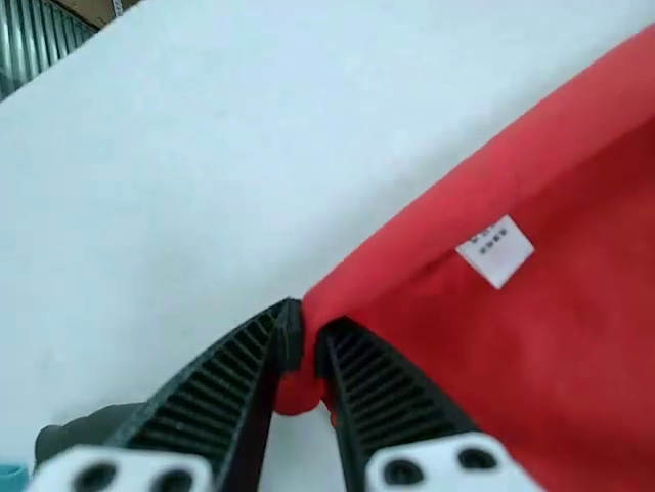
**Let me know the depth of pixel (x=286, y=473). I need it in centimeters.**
Close to 17.0 centimeters.

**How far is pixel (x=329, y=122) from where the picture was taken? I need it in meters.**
It's 0.188 meters away.

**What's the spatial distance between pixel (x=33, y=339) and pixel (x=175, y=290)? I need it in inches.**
My estimate is 3.5 inches.

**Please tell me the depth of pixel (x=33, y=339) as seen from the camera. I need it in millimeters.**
Looks like 229 millimeters.

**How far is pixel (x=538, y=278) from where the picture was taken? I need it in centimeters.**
14.6 centimeters from the camera.

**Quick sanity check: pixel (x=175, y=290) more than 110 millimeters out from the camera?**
Yes

